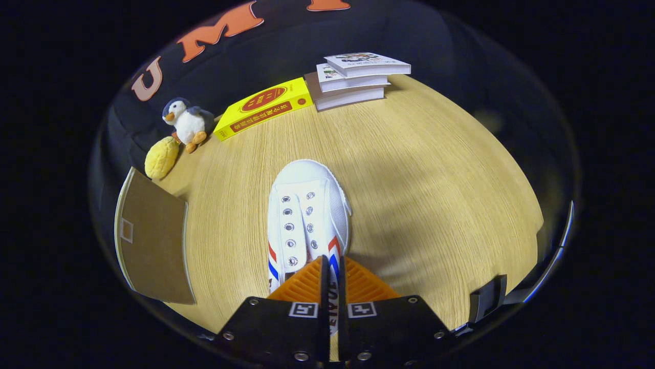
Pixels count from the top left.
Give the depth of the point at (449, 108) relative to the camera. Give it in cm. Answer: The camera is 25.8 centimeters from the point at (449, 108).
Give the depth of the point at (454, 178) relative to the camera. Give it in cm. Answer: The camera is 17.7 centimeters from the point at (454, 178).
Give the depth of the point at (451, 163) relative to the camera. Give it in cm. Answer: The camera is 19.0 centimeters from the point at (451, 163).
